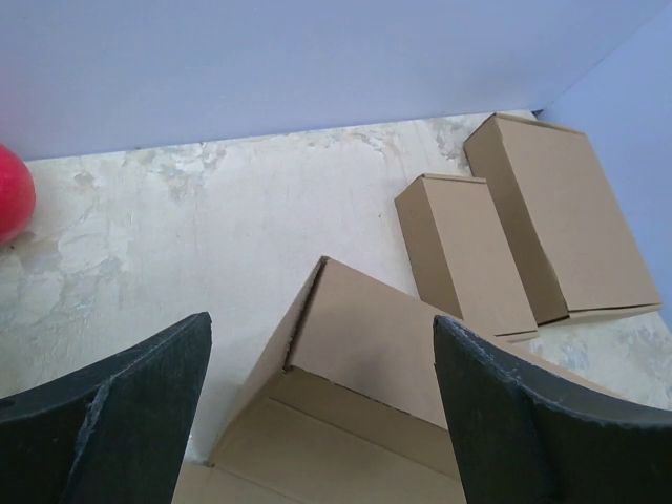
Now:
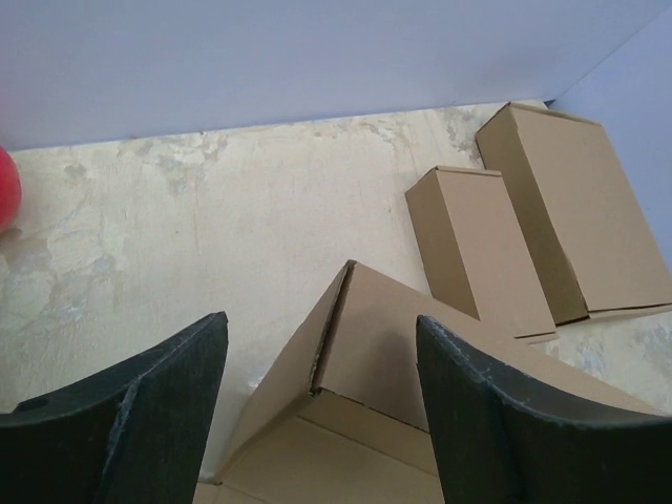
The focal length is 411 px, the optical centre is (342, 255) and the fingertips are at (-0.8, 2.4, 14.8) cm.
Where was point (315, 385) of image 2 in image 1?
[287, 364]
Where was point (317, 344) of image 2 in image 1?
[291, 329]
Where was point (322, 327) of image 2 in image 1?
[295, 314]
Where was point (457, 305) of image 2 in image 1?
[441, 305]
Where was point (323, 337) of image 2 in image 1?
[296, 323]
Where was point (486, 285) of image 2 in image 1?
[469, 286]
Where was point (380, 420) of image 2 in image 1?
[349, 397]
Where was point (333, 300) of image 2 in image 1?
[306, 292]
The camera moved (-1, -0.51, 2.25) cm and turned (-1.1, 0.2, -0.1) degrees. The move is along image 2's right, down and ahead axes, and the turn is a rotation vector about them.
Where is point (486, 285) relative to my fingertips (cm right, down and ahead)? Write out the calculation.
In image 1: (469, 286)
Lens distortion: small
With the camera's turn undone = (469, 286) rotated by (1.1, -0.2, 0.1) degrees = (467, 278)
Shift in x = 467 - 486 = -19 px
Pixels from centre = 467 - 342 = 125 px
Depth = (focal length × move right - pixels from centre × move ahead) / shift = (411 × (-1) - 125 × 2.25) / (-19) = (-411 - 281.25) / (-19) = -692.25 / (-19) = 36.4 cm
Right of the camera = (x - centre x) × depth / focal length = (486 - 342) × 36.4 / 411 = 12.8 cm
Down from the camera = (y - centre y) × depth / focal length = (285 - 255) × 36.4 / 411 = 2.7 cm
From the fingertips = (right, down, depth) - fingertips = (12.8, 2.7, 36.4) - (-0.8, 2.4, 14.8) = (13.6, 0.3, 21.6) cm
If I closed now, would that point be between the fingertips? no
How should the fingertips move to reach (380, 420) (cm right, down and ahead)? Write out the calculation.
In image 1: (349, 397)
Lens distortion: small
With the camera's turn undone = (349, 397) rotated by (1.1, -0.2, 0.1) degrees = (347, 388)
Shift in x = 347 - 380 = -33 px
Pixels from centre = 347 - 342 = 5 px
Depth = (focal length × move right - pixels from centre × move ahead) / shift = (411 × (-1) - 5 × 2.25) / (-33) = (-411 - 11.25) / (-33) = -422.25 / (-33) = 12.8 cm
Right of the camera = (x - centre x) × depth / focal length = (380 - 342) × 12.8 / 411 = 1.2 cm
Down from the camera = (y - centre y) × depth / focal length = (420 - 255) × 12.8 / 411 = 5.1 cm
From the fingertips = (right, down, depth) - fingertips = (1.2, 5.1, 12.8) - (-0.8, 2.4, 14.8) = (2.0, 2.7, -2.0) cm
If I closed now, would that point be between the fingertips? maybe
